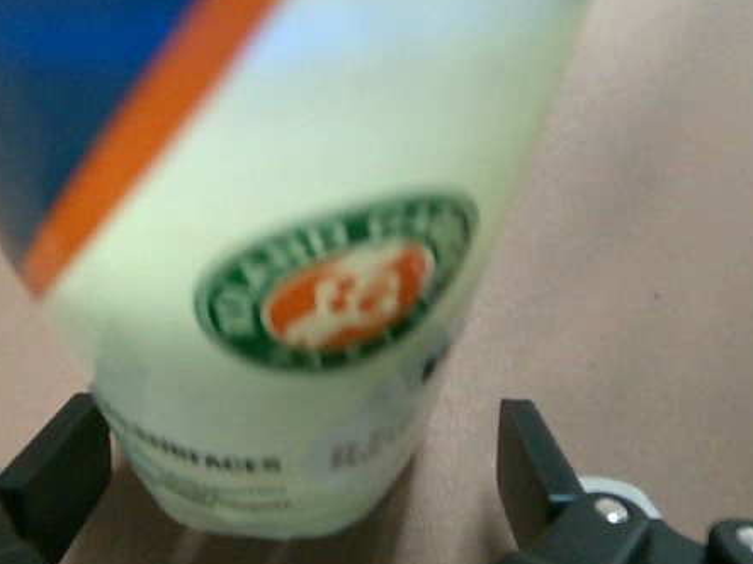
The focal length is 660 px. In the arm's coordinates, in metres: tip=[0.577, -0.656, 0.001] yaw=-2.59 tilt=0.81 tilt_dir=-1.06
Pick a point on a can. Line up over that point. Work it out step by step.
Can: at (306, 114)
Spot straight below the gripper: (305, 437)
Error right in the picture ≈ 0.003 m
Error up in the picture ≈ -0.015 m (measured parallel to the ground, though from here the point appears above the landing spot)
Picture right, in the arm's axes = (cos(yaw), sin(yaw)) = (cos(-2.59), sin(-2.59)) = (-0.852, -0.524)
Picture up, in the arm's axes = (-sin(yaw), cos(yaw)) = (0.524, -0.852)
Move = error right × picture right + error up × picture up = 0.003 × (-0.852, -0.524) + (-0.015) × (0.524, -0.852) = (-0.010, 0.011) m
New position = tip + move = (0.577, -0.656) + (-0.010, 0.011) = (0.567, -0.645) m
Length of the move = √((-0.010)² + 0.011²) = 0.015 m
Lined up before moving (within 0.02 m)? 0.015 < 0.02, so yes
